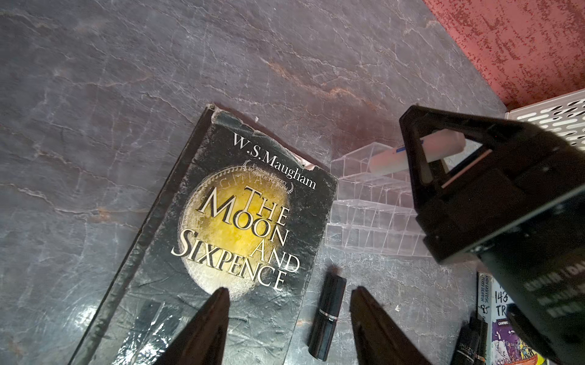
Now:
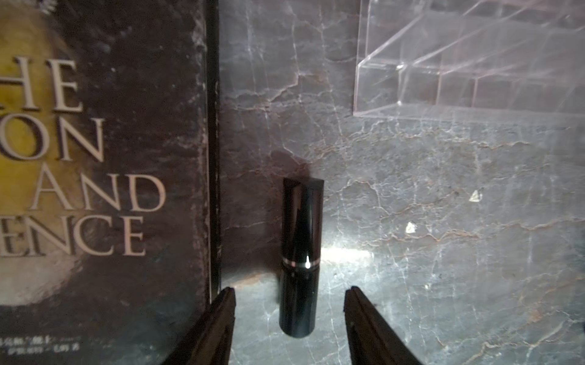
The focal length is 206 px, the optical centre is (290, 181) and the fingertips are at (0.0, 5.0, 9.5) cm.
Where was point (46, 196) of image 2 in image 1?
[257, 252]
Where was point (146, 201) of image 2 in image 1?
[291, 267]
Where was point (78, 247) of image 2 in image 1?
[257, 278]
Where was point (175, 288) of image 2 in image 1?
[285, 312]
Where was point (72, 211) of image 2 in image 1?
[262, 261]
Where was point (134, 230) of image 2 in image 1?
[281, 278]
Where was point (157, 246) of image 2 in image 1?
[287, 288]
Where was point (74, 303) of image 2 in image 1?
[242, 306]
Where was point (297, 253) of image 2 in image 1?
[331, 310]
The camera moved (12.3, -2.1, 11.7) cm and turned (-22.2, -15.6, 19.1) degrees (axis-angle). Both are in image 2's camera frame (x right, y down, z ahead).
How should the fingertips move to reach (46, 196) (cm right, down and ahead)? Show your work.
Match in image 1: (257, 252)
Lens distortion: small
Without the rotation = (257, 252) rotated by (22.2, 15.6, -19.1) degrees = (324, 168)
Parallax in x = 324 - 46 = 278 px
Pixels from centre = 324 - 290 = 34 px
Depth = (focal length * move right - pixels from centre * move ahead) / parallax = (206 * 12.3 - 34 * 11.7) / 278 = (2533.8 - 397.8) / 278 = 2136 / 278 = 7.7 cm
Right of the camera = (x - centre x) * depth / focal length = (46 - 290) * 7.7 / 206 = -9.1 cm
Down from the camera = (y - centre y) * depth / focal length = (196 - 181) * 7.7 / 206 = 0.6 cm
From the fingertips = (right, down, depth) - fingertips = (-9.1, 0.6, 7.7) - (0.0, 5.0, 9.5) = (-9.1, -4.4, -1.8) cm
Is that point where the fingertips would close? no
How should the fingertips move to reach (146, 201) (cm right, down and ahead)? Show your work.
Match in image 1: (291, 267)
Lens distortion: small
Without the rotation = (291, 267) rotated by (22.2, 15.6, -19.1) degrees = (361, 172)
Parallax in x = 361 - 146 = 215 px
Pixels from centre = 361 - 290 = 71 px
Depth = (focal length * move right - pixels from centre * move ahead) / parallax = (206 * 12.3 - 71 * 11.7) / 215 = (2533.8 - 830.7) / 215 = 1703.1 / 215 = 7.9 cm
Right of the camera = (x - centre x) * depth / focal length = (146 - 290) * 7.9 / 206 = -5.5 cm
Down from the camera = (y - centre y) * depth / focal length = (201 - 181) * 7.9 / 206 = 0.8 cm
From the fingertips = (right, down, depth) - fingertips = (-5.5, 0.8, 7.9) - (0.0, 5.0, 9.5) = (-5.5, -4.2, -1.6) cm
Is that point where the fingertips would close? no
